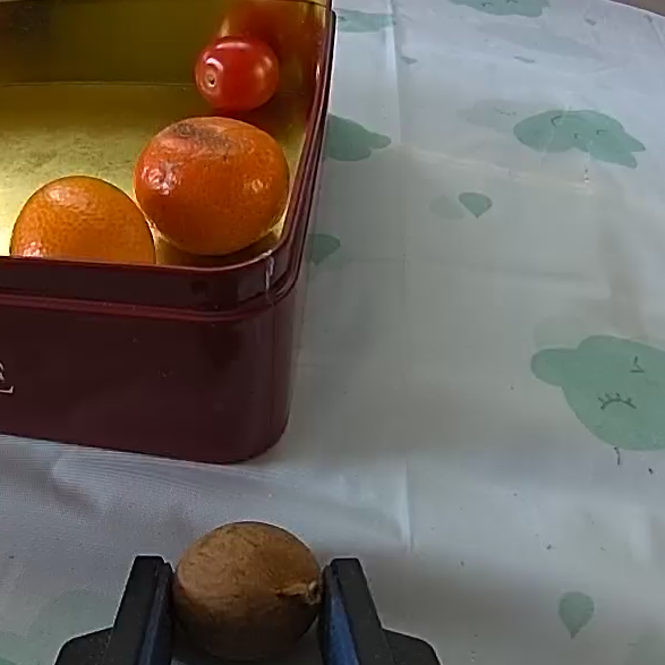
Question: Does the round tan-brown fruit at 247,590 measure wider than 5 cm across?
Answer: no

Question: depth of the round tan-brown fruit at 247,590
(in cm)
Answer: 11.1

